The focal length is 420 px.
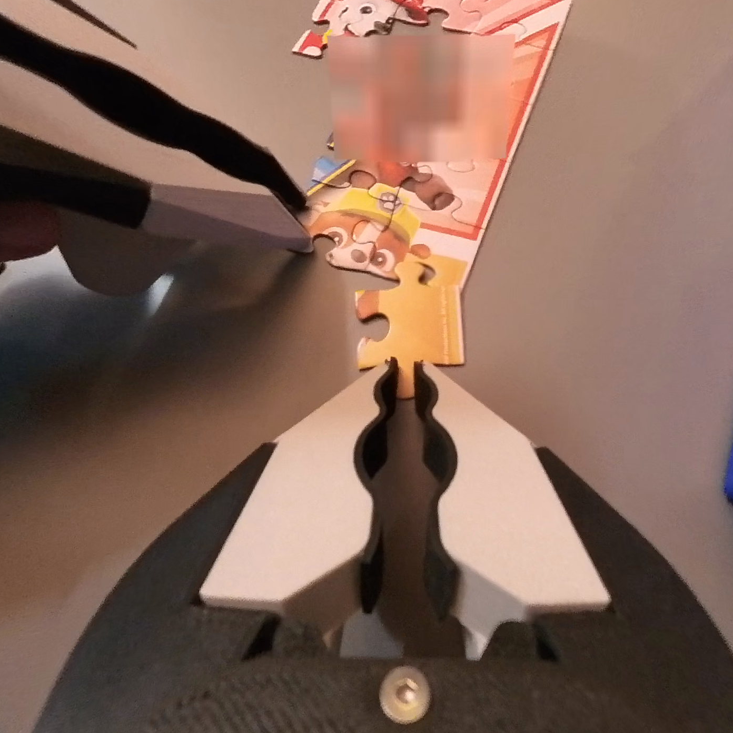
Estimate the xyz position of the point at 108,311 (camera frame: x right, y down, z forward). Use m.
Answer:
(-0.102, -0.020, 0.184)

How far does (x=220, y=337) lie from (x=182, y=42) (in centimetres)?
16.0

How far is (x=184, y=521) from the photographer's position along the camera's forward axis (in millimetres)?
78

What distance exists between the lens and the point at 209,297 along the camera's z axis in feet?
0.59

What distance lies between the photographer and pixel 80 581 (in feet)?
0.49

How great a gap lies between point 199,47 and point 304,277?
0.14 meters

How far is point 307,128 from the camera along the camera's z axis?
0.20 meters

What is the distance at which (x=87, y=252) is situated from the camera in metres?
0.15

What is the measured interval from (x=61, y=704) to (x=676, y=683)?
0.253ft

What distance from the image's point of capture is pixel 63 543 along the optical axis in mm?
154

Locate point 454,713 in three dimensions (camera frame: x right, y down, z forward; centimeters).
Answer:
(1.0, 4.0, 4.4)

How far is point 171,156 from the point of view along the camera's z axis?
5.28 inches

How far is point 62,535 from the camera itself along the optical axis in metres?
0.15

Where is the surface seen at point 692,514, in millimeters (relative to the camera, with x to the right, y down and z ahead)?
(106, 49, 124)

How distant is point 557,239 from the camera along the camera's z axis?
0.17 meters
